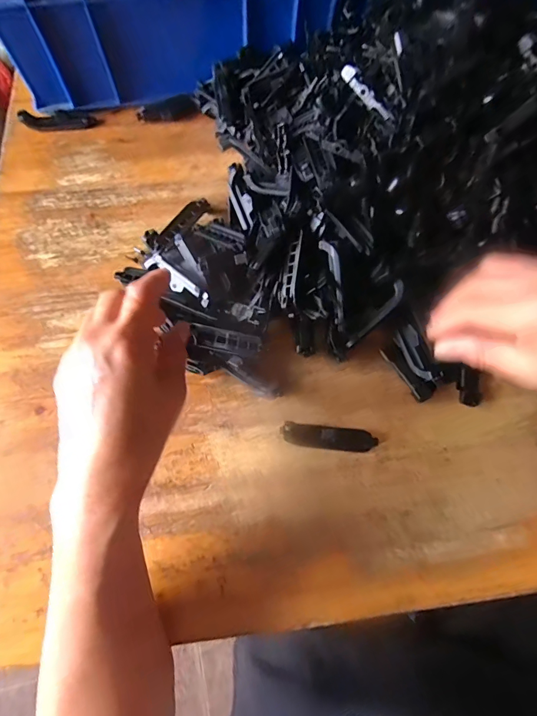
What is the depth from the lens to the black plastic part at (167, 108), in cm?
42.6
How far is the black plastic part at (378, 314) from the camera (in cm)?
32.7
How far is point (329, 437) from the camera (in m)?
0.297
